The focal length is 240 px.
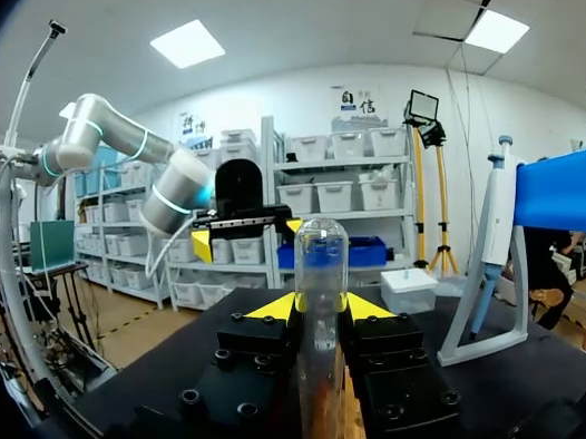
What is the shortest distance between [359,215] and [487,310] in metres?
1.425

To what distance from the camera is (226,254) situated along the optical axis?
205.4 cm

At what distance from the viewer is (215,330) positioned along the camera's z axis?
42.9 centimetres

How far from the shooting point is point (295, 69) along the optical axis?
2.330 metres

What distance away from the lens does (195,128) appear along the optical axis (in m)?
2.631

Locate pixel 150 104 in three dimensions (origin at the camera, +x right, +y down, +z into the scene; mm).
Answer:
(-2159, -1640, 2706)

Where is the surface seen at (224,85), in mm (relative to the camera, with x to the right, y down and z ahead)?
(-910, -1659, 2529)

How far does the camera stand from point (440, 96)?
1.980 meters

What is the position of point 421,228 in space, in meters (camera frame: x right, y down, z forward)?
(0.930, 0.076, 1.530)

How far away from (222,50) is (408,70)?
80.31 inches

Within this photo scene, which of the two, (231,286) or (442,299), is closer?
(442,299)

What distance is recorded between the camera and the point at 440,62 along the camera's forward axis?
1.850 meters

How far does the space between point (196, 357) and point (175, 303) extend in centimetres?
224.3

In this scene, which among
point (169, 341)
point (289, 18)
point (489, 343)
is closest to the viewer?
point (489, 343)

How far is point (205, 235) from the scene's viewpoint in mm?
230

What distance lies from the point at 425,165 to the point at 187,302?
276.3 centimetres

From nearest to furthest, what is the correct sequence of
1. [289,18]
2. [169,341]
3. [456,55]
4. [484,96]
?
[169,341]
[289,18]
[456,55]
[484,96]

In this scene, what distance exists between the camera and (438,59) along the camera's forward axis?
179.5 cm

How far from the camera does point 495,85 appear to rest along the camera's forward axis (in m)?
1.776

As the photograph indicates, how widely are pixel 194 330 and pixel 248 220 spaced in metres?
0.297

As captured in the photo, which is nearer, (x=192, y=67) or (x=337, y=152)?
(x=337, y=152)

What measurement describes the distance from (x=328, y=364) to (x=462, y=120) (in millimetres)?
2846

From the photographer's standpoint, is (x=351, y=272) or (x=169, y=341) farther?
(x=351, y=272)
